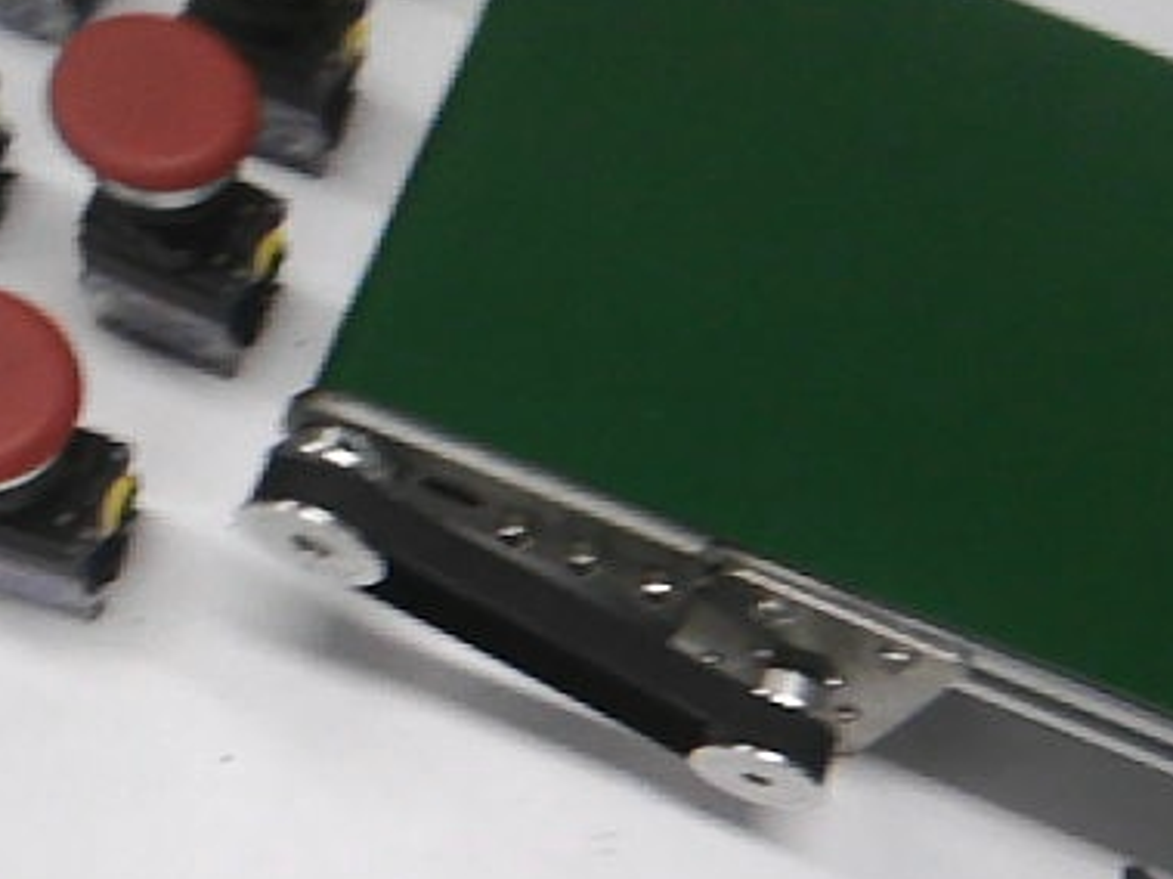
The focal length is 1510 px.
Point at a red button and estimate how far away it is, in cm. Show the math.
Position in the image: (153, 103)
Opposite edges: (51, 102), (258, 102)
Span in the image = 258 − 51 = 207 px
Actual span ≈ 3.8 cm
Distance from the camera = focal length × actual span ÷ span in the image = 1510 × 3.8 ÷ 207 = 27.7 cm
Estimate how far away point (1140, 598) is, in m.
0.287
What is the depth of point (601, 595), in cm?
29.2
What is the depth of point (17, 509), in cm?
28.9
